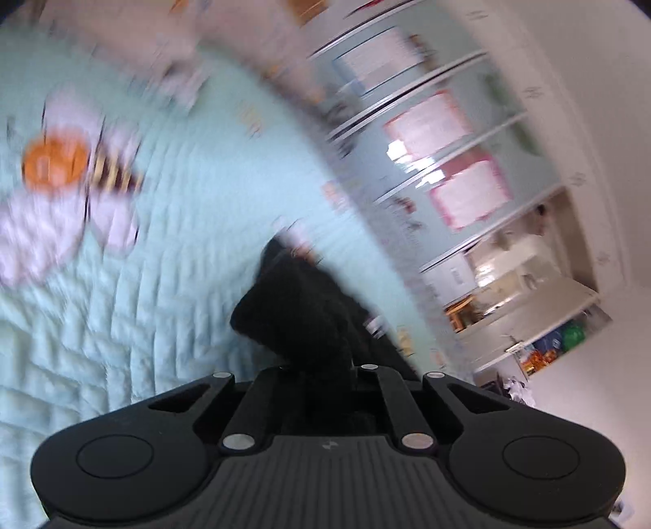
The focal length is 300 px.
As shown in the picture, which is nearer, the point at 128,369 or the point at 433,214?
the point at 128,369

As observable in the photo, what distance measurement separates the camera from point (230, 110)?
258mm

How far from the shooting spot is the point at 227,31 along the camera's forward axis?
273 mm

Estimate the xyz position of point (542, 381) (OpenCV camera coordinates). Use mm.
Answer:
(2079, 971, 2301)

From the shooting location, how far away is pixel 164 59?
0.611ft

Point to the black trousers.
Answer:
(301, 309)

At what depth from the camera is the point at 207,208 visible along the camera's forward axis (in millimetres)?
188

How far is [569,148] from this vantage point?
1767 millimetres

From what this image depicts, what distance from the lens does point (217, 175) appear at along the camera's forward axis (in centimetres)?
20.8

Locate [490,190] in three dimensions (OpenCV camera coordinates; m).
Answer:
(1.342, -0.757, 2.188)

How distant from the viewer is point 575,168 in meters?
1.803

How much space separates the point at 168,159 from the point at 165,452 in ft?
0.589

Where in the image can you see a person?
[537,232]

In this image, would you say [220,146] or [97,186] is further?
[220,146]

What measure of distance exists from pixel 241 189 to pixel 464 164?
244.1 centimetres

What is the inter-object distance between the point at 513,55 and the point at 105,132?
284.0 centimetres

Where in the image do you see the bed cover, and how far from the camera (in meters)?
(163, 265), 0.145 meters

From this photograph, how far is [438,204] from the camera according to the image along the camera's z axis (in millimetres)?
2364

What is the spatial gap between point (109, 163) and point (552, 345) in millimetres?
3292

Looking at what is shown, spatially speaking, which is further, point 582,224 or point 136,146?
point 582,224
